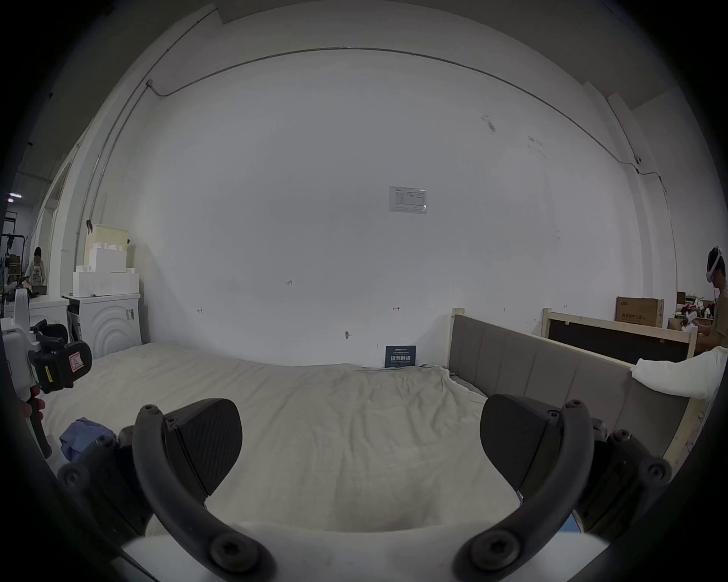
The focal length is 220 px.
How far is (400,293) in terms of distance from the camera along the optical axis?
3.879 ft

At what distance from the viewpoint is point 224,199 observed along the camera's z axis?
1119mm

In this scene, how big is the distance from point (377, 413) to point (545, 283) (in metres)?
1.48

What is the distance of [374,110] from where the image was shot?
1142mm

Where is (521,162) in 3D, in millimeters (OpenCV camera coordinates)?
(1222, -1008, 1184)

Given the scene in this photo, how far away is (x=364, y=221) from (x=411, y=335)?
695 mm

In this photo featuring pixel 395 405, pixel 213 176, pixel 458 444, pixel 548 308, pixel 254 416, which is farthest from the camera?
pixel 548 308

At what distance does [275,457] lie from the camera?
41.4 cm

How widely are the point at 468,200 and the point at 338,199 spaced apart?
803 millimetres

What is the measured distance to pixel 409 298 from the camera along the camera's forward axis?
1.19 metres

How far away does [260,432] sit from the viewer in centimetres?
50.2

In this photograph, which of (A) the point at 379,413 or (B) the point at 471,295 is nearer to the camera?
(A) the point at 379,413

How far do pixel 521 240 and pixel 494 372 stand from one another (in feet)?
3.42

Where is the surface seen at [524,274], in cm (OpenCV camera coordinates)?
(109.8, -11.9, 120.8)

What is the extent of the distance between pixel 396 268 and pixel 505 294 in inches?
29.58

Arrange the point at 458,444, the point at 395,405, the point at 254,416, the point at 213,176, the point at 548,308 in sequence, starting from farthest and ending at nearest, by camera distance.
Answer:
the point at 548,308 > the point at 213,176 > the point at 395,405 > the point at 254,416 > the point at 458,444

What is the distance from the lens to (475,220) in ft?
3.89

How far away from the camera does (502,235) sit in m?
1.20

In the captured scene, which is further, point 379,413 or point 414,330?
point 414,330

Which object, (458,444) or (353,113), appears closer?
(458,444)

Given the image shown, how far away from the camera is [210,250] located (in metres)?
1.13

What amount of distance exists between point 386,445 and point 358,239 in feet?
3.22

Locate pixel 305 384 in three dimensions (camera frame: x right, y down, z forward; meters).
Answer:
(-0.258, 0.409, 0.873)
